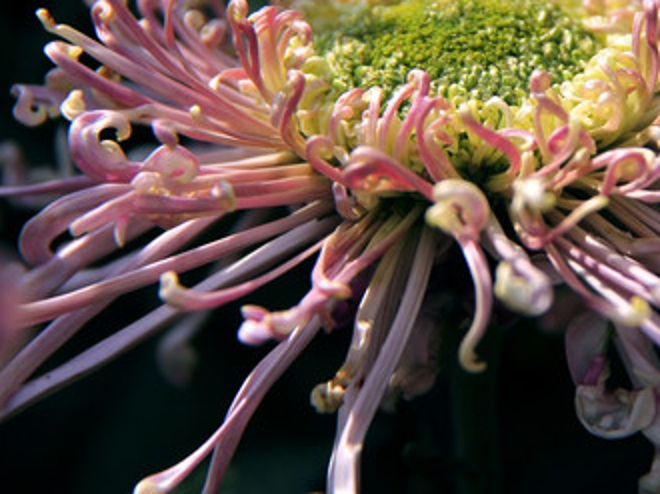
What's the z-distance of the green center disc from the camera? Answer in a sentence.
The distance from the camera to the green center disc comes out to 7.5 in.
